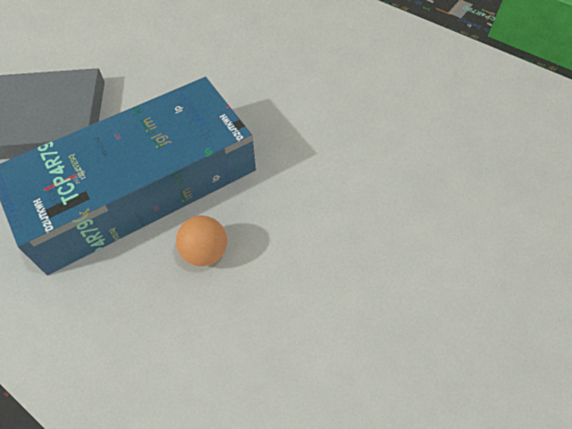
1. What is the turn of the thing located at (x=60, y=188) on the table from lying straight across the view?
33 degrees
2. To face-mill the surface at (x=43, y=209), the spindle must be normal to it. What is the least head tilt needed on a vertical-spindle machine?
0 degrees
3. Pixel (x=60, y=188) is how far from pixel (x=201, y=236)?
4.9 in
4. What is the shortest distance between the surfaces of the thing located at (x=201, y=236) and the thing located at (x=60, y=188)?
1.3 in
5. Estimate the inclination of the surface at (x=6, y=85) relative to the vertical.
90 degrees
